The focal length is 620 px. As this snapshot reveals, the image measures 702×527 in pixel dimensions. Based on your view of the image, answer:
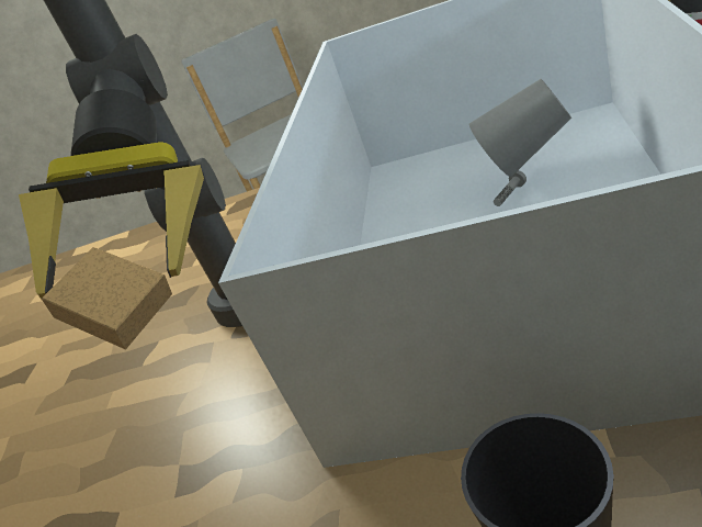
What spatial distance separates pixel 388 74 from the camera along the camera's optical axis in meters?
0.950

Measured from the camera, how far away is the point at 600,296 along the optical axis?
0.428 m

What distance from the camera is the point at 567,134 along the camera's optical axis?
910mm

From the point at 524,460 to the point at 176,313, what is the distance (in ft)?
1.938

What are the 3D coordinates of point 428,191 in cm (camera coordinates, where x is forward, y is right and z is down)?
(91.1, 11.4, -10.6)

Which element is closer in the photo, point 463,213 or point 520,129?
point 520,129

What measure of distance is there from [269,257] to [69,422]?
1.313 ft

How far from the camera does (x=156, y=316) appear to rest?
0.888m

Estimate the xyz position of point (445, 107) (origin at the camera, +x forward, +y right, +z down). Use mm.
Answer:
(972, 149, -245)

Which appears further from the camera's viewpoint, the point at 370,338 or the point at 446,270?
the point at 370,338

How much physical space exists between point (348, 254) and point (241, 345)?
378mm

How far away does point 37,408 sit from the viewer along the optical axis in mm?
800

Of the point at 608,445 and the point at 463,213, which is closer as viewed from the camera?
the point at 608,445

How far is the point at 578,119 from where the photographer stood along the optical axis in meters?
0.937

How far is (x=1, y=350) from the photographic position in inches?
37.87

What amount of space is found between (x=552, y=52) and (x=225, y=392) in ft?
2.180

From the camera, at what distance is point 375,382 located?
497 millimetres
